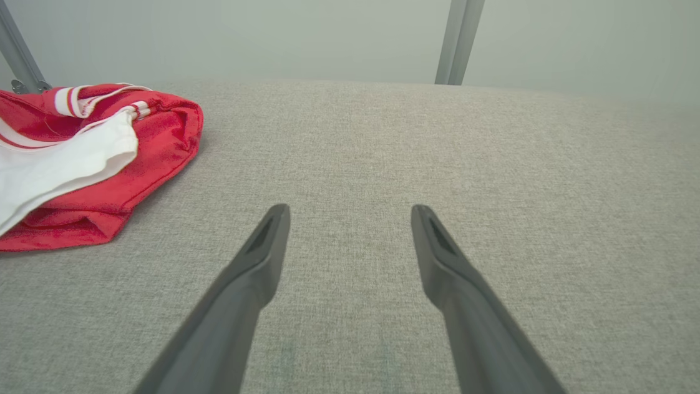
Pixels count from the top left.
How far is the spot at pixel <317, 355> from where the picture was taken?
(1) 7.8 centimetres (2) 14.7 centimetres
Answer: (2) 14.7 centimetres
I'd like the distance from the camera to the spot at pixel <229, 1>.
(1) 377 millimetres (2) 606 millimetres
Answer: (2) 606 millimetres
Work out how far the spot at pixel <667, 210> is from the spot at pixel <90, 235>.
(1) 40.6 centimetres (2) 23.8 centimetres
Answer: (1) 40.6 centimetres
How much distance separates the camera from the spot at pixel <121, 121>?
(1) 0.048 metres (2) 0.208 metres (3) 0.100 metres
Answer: (2) 0.208 metres
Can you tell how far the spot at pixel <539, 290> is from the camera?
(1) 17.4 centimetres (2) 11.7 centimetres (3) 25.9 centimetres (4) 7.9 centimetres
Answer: (1) 17.4 centimetres
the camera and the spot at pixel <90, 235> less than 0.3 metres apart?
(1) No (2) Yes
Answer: (2) Yes
